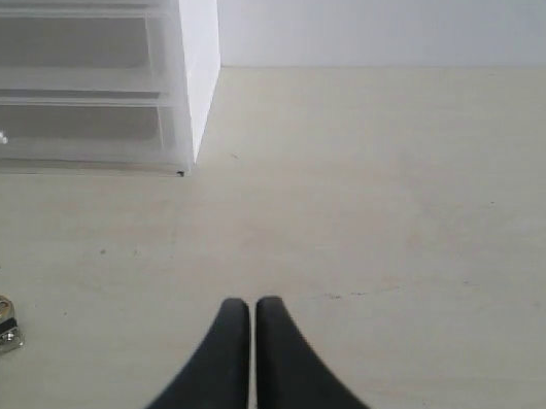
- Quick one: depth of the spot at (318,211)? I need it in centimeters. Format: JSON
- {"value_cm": 42.5}
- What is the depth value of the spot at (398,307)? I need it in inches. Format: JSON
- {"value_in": 13.6}
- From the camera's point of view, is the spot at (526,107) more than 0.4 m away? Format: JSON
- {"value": true}
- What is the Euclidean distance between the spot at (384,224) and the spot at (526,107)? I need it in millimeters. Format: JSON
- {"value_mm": 281}
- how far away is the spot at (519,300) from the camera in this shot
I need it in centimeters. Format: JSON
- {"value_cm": 35.2}
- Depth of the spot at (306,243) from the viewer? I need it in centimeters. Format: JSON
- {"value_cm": 39.4}
